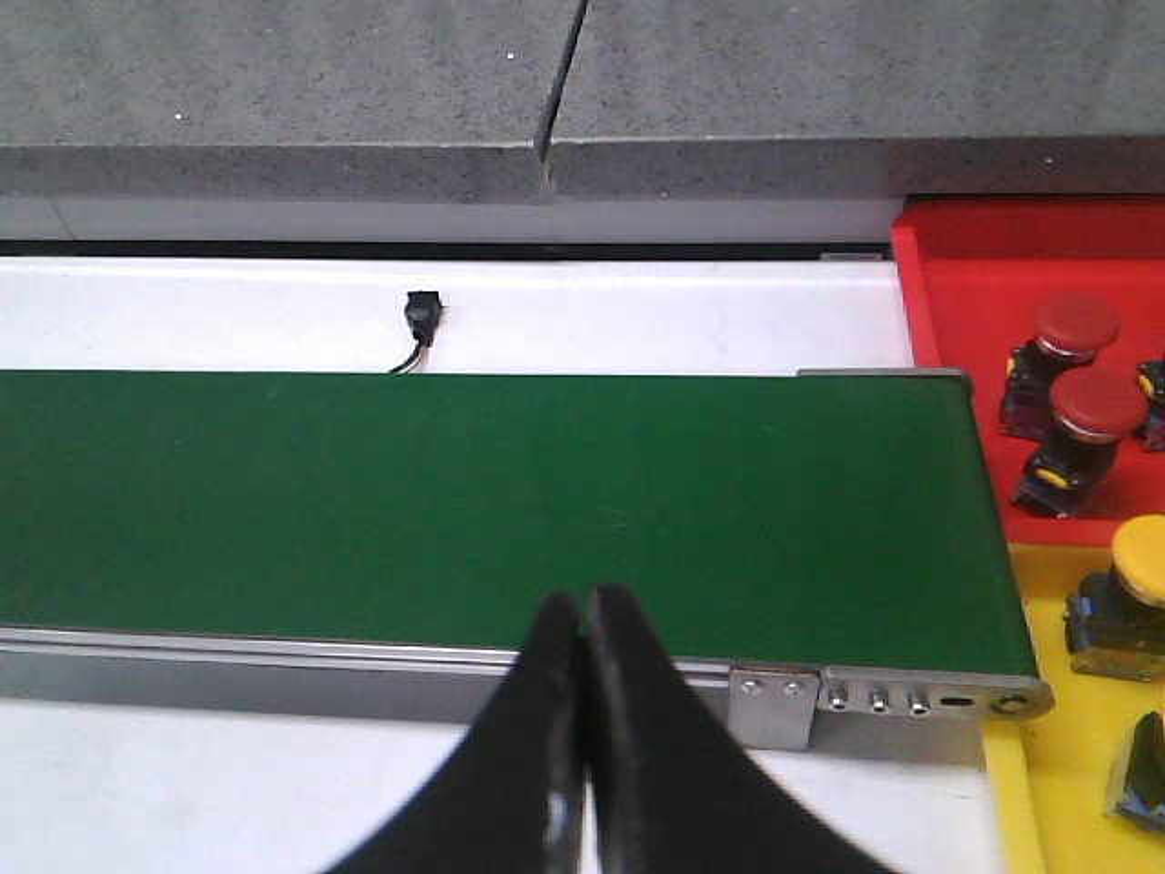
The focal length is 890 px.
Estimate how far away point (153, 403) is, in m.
0.459
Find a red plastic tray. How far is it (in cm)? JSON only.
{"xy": [976, 259], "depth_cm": 56.8}
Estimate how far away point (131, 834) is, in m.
0.386
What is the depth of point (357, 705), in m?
0.397
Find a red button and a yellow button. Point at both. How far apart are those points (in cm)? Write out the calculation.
Red button: pixel (1078, 323), depth ≈ 42.2 cm
Yellow button: pixel (1138, 541), depth ≈ 34.4 cm
Gap across the image ≈ 9.3 cm
Depth gap = 42.2 - 34.4 = 7.8 cm
Total distance = sqrt(gap across the image^2 + depth gap^2) = sqrt(9.3^2 + 7.8^2) = 12.1 cm
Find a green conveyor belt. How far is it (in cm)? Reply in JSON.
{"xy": [807, 519], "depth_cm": 37.4}
